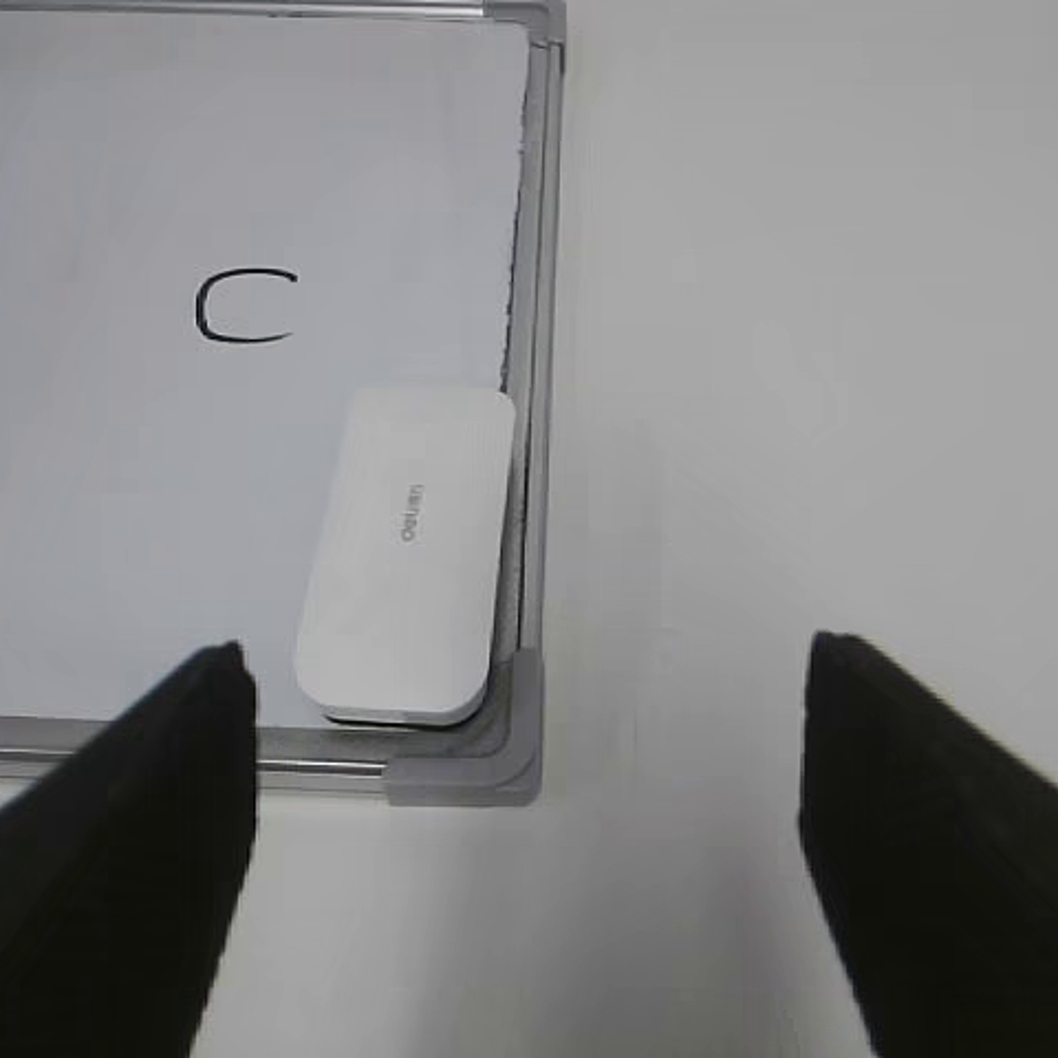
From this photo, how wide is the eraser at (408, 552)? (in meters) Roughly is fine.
0.06 m or so.

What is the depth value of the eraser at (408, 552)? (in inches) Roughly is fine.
14 in.

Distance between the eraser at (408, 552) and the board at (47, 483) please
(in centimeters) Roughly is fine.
Around 15 cm.

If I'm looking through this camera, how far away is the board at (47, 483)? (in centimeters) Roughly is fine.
I'd estimate 40 cm.

